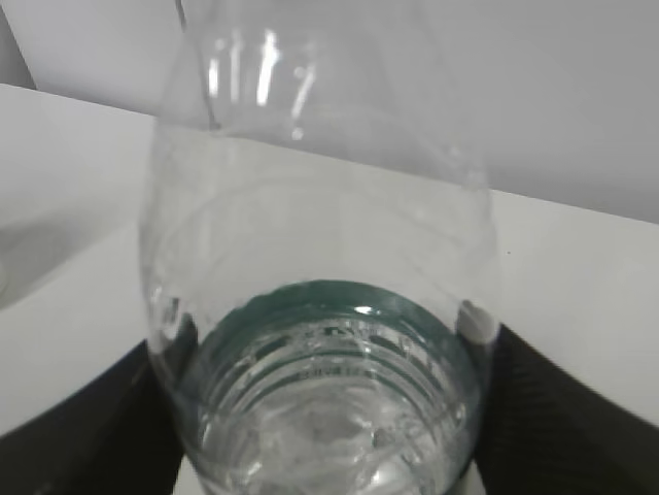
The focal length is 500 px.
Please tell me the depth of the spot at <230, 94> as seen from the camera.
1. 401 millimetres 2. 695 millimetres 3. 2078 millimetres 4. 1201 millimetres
1

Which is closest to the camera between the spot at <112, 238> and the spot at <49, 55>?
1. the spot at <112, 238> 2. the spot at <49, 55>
1

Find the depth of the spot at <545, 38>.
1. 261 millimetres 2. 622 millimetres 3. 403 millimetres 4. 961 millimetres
1

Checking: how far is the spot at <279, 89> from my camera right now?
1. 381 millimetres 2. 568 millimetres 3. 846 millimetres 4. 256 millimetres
1

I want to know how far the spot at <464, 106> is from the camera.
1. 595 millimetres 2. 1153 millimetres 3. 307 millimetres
3

